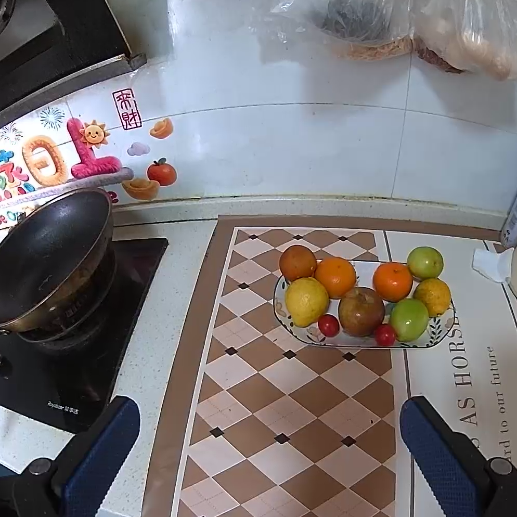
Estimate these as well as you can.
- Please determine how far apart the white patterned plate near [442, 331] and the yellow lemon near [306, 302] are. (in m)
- 0.205 m
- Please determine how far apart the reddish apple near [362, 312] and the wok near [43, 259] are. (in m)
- 0.584 m
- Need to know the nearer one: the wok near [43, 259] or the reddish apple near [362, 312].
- the reddish apple
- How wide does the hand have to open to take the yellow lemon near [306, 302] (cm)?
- 6.0 cm
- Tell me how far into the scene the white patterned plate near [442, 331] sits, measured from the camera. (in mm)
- 410 mm
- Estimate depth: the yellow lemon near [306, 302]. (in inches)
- 16.5 in
